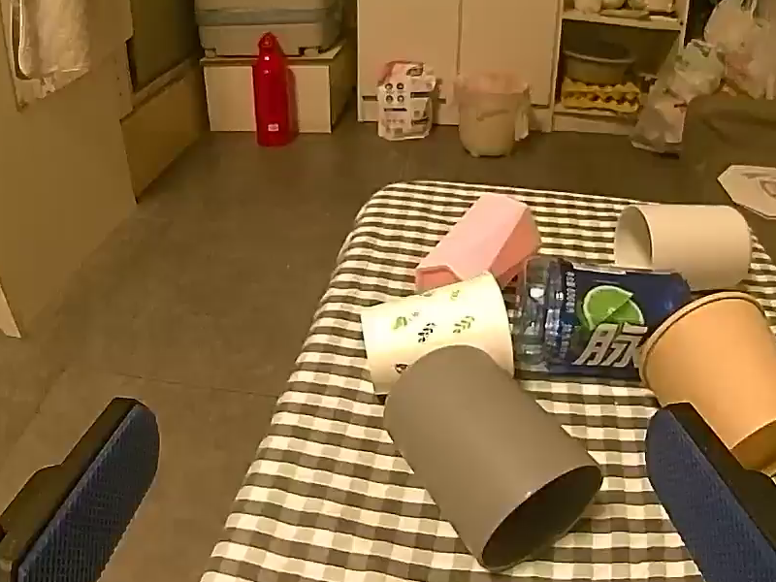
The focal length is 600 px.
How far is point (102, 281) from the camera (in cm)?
131.4
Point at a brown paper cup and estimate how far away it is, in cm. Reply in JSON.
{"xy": [728, 378], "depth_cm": 27.3}
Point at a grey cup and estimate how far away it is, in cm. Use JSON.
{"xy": [491, 466], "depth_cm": 24.1}
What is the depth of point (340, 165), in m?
1.892
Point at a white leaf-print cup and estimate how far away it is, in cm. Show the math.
Pixel: (437, 330)
Endpoints: (363, 345), (509, 321)
Size in the image = sqrt((509 - 363)^2 + (345 - 321)^2) = 148 px
Real size: about 8.3 cm
Depth = focal length * real size / size in the image = 600 * 8.3 / 148 = 33.6 cm
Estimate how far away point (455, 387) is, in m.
0.281
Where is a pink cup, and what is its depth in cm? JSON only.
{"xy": [481, 242], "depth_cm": 42.0}
